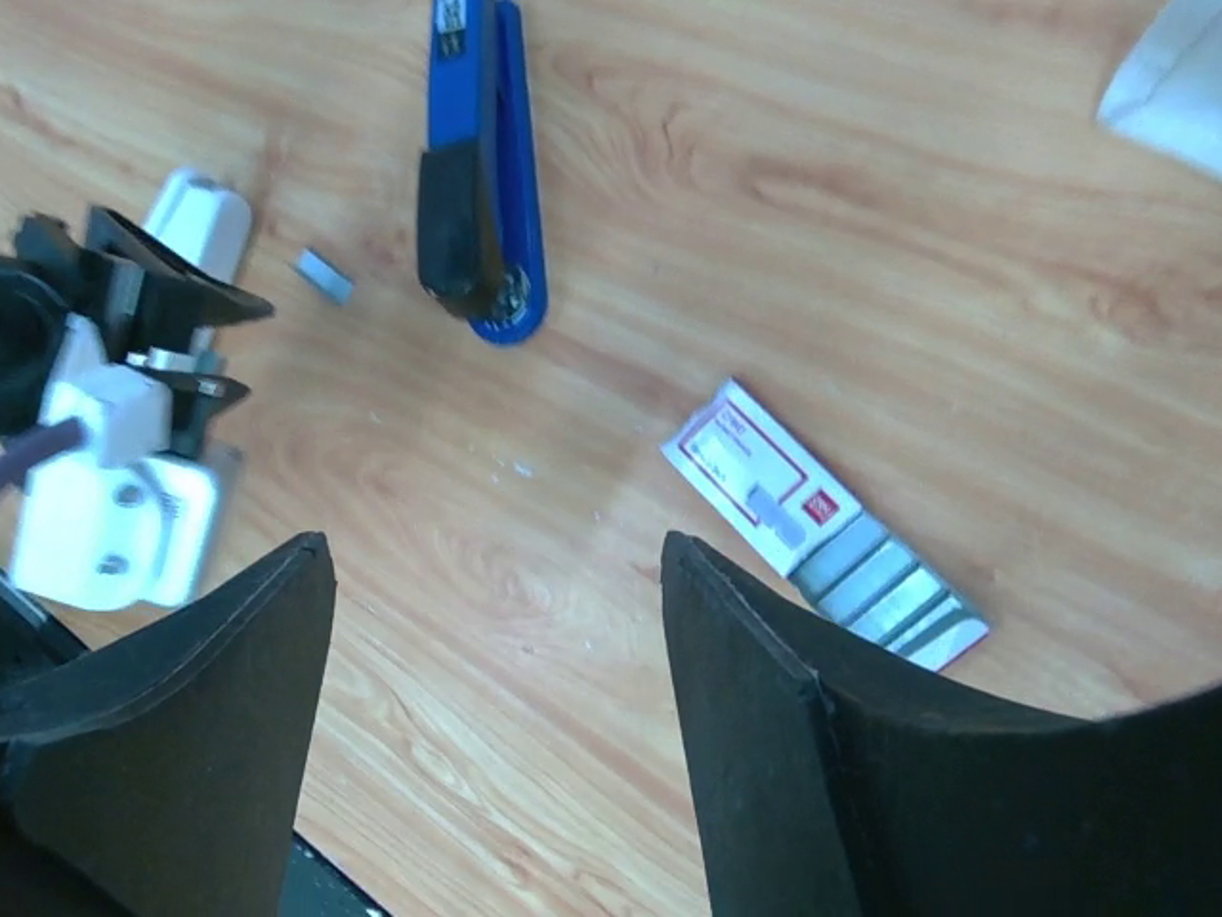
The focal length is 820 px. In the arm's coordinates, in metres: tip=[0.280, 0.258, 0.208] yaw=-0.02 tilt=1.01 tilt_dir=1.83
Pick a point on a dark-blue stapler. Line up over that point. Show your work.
Dark-blue stapler: at (478, 230)
Where the gripper would land: (695, 532)
Error right in the picture ≈ -0.066 m
Error up in the picture ≈ 0.113 m
Picture right, in the arm's axes = (cos(yaw), sin(yaw)) = (cos(-0.02), sin(-0.02)) = (1.000, -0.020)
Picture up, in the arm's axes = (-sin(yaw), cos(yaw)) = (0.020, 1.000)
Move = error right × picture right + error up × picture up = -0.066 × (1.000, -0.020) + 0.113 × (0.020, 1.000) = (-0.064, 0.114) m
Goal = tip + move = (0.280, 0.258) + (-0.064, 0.114) = (0.216, 0.372) m
Distance to move = √((-0.064)² + 0.114²) = 0.131 m
Lined up already (within 0.02 m)? 0.131 ≥ 0.02, so no
